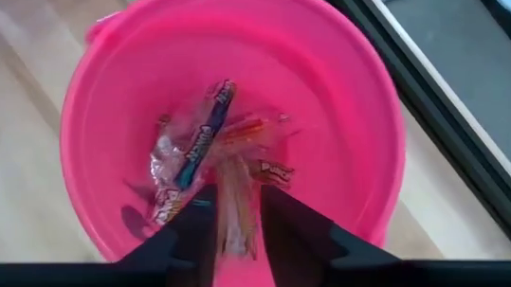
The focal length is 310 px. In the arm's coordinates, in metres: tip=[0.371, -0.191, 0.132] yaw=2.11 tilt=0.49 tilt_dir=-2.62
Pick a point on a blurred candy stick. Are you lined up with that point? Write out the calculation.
Blurred candy stick: pixel (236, 212)
Where the gripper would land: (229, 195)
Error right in the image ≈ 0.004 m
Error up in the image ≈ -0.011 m
Image right, in the arm's axes = (cos(yaw), sin(yaw)) = (cos(2.11), sin(2.11)) = (-0.513, 0.858)
Image up, in the arm's axes = (-sin(yaw), cos(yaw)) = (-0.858, -0.513)
Move = error right · image right + error up · image up = 0.004 · (-0.513, 0.858) + (-0.011) · (-0.858, -0.513) = (0.007, 0.009) m
Target = tip + move = (0.371, -0.191) + (0.007, 0.009) = (0.378, -0.182) m
Distance to move = √(0.007² + 0.009²) = 0.011 m
Lined up (within 0.02 m)? 0.011 < 0.02, so yes
